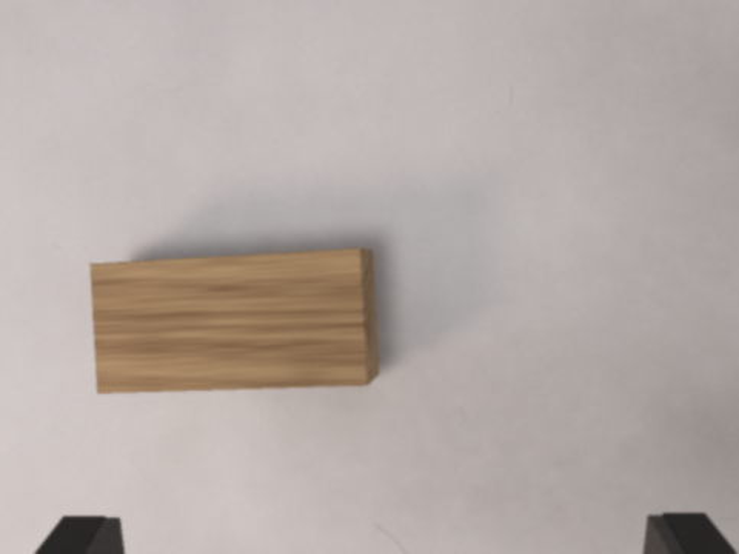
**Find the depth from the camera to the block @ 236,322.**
16.4 cm

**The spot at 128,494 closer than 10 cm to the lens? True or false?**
False

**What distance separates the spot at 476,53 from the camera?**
17.2 cm

